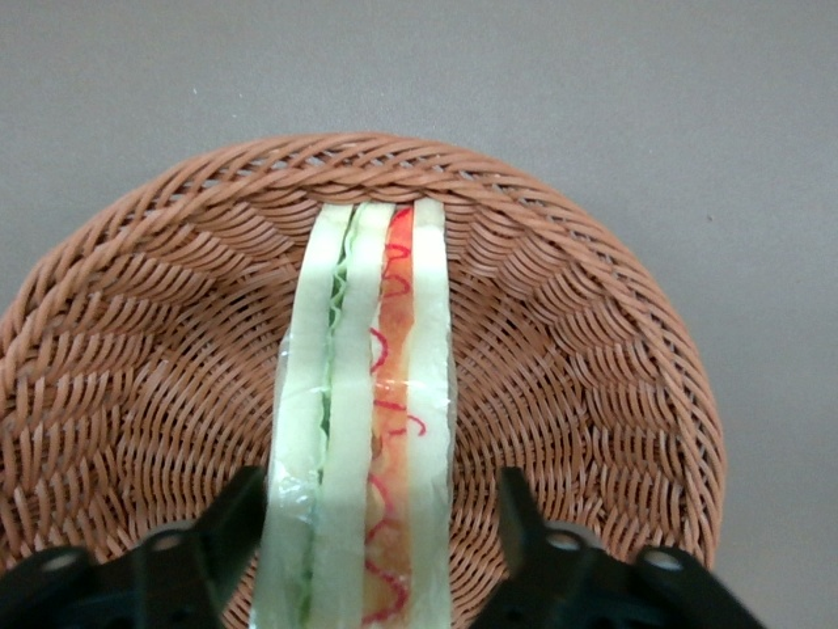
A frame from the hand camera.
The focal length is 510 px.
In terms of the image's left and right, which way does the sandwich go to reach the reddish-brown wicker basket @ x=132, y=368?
left
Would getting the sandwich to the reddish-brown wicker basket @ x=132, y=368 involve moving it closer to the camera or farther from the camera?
farther
